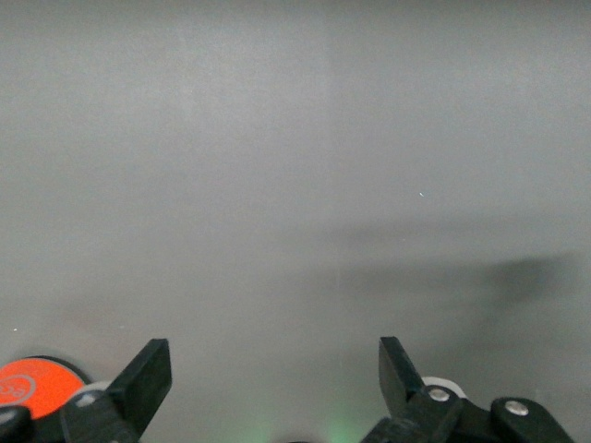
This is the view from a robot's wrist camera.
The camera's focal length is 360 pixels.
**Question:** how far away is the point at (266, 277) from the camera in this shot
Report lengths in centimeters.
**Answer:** 58.9 cm

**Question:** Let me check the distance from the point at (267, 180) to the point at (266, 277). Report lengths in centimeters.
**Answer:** 15.9 cm

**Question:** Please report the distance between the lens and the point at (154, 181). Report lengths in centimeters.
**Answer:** 55.1 cm

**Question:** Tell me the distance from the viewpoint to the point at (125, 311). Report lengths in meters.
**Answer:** 0.597 m

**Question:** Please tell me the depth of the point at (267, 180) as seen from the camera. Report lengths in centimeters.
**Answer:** 55.4 cm

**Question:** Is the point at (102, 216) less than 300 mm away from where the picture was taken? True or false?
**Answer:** False

